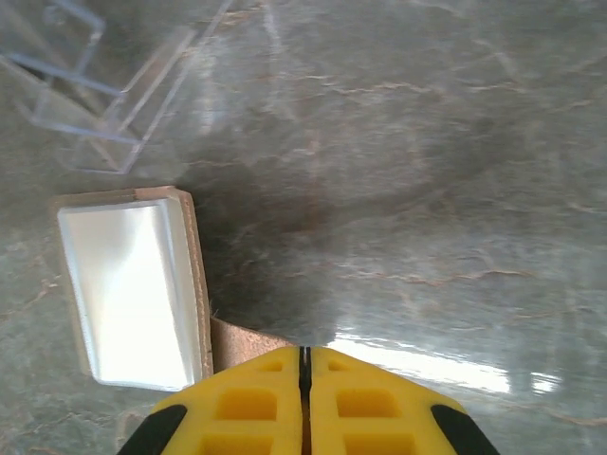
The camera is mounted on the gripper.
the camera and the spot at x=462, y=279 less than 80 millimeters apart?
No.
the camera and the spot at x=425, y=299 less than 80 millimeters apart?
No.
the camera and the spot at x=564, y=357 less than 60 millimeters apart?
No.
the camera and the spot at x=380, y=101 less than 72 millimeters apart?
No.
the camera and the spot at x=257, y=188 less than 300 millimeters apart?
Yes.
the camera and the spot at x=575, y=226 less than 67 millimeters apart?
No.
